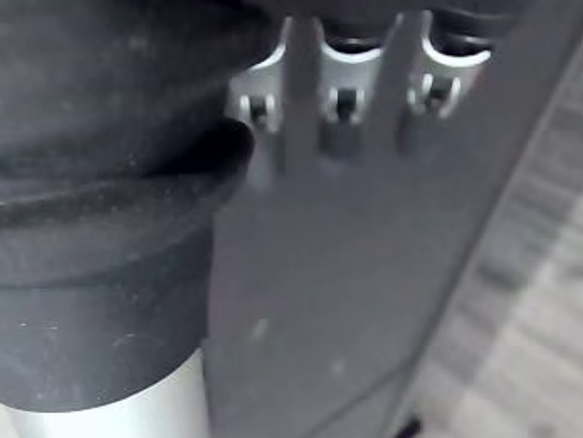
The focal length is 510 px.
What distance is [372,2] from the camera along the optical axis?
84mm

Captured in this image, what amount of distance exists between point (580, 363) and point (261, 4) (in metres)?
0.786

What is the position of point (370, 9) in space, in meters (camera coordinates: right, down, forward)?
(0.013, -0.035, 0.085)

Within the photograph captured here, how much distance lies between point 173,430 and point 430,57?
107 mm

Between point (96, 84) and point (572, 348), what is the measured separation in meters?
0.799

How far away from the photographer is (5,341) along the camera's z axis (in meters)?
0.061

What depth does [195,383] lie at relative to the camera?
0.076 meters

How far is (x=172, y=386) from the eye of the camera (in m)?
0.072

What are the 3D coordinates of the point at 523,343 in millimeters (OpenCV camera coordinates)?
(343, 184, 746)

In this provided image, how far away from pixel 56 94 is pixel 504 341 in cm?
82.0

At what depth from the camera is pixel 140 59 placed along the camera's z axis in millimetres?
46

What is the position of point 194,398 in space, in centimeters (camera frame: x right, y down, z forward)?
(-1.5, 2.7, 7.6)

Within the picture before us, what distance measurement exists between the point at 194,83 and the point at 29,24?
0.015 meters

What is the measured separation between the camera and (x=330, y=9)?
0.085 metres

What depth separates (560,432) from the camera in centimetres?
74.1

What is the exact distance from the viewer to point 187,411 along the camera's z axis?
0.075 m

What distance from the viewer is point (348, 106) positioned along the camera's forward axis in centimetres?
16.0
